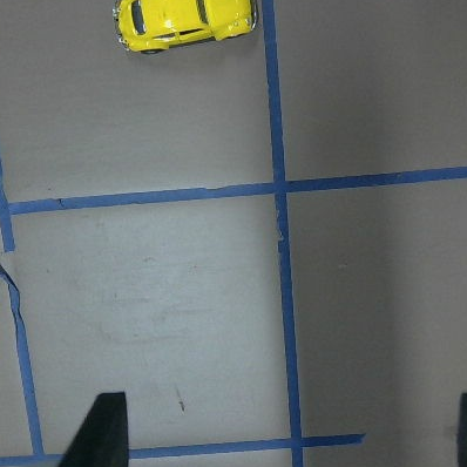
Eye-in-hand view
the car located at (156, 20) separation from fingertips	337 mm
